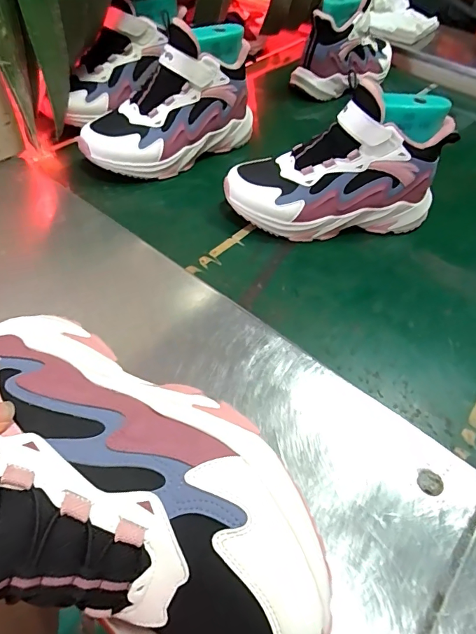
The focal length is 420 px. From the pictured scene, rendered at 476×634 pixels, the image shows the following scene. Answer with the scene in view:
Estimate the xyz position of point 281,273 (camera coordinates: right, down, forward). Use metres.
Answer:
(0.049, -0.050, 0.482)

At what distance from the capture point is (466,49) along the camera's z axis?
3.141ft

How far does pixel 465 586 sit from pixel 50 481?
0.843 feet

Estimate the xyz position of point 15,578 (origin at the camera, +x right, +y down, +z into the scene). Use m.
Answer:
(-0.090, 0.105, 0.170)

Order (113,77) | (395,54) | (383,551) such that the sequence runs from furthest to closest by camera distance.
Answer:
1. (395,54)
2. (113,77)
3. (383,551)

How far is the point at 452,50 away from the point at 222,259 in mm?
893

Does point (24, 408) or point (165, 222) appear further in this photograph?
point (165, 222)

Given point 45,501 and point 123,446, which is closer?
point 45,501

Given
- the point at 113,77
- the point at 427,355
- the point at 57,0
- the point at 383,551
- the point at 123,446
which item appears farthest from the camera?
the point at 113,77

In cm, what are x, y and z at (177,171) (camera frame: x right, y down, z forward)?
(-8.4, -20.1, 58.6)

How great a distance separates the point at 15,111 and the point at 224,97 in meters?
0.263

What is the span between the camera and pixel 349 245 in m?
0.527

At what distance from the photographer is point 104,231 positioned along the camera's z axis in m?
0.461

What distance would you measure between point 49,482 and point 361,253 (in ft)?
1.419

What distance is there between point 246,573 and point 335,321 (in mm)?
295

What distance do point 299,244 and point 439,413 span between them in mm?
248

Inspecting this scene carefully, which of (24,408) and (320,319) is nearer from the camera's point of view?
(24,408)

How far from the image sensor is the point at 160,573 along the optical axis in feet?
0.619

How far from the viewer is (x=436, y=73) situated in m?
0.871

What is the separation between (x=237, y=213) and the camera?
0.515 m

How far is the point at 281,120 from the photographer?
786 millimetres

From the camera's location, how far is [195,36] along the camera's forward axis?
0.520 meters

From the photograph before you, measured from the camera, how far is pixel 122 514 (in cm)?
18.8
